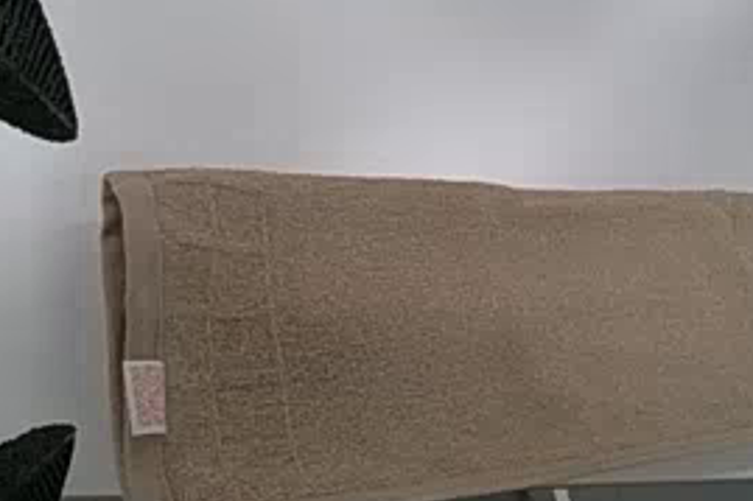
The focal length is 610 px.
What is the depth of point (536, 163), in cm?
39.4
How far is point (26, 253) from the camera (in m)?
0.26
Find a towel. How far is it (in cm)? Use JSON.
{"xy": [418, 328], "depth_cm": 30.7}
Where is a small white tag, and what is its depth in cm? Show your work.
Position in the image: (146, 398)
Opposite edges: (143, 361), (146, 434)
Span in pixels = √((146 − 143)² + (434 − 361)²) = 73 px
Actual span ≈ 3.0 cm
Depth = focal length × actual span ÷ span in pixels = 610 × 3.0 ÷ 73 = 25.1 cm
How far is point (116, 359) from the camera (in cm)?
25.1
